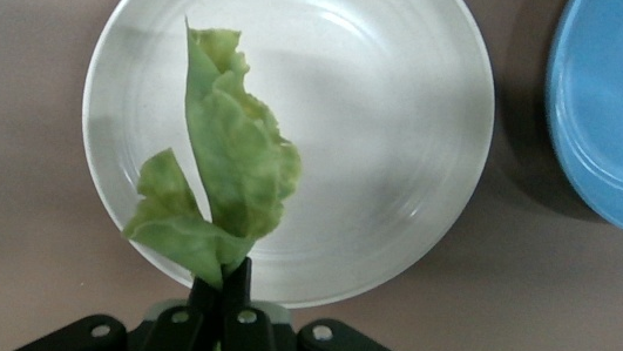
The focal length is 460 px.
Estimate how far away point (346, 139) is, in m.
0.239
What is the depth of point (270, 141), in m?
0.137
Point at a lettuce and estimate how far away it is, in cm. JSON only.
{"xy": [227, 179], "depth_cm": 14.0}
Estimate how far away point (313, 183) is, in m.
0.245
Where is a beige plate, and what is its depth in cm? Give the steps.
Pixel: (390, 121)
Endpoints: (114, 10), (471, 193)
Size in pixels = √((471 − 114)² + (193 − 10)²) = 401 px
Physical size ≈ 19.1 cm
Depth = focal length × physical size / size in pixels = 460 × 19.1 / 401 = 21.9 cm
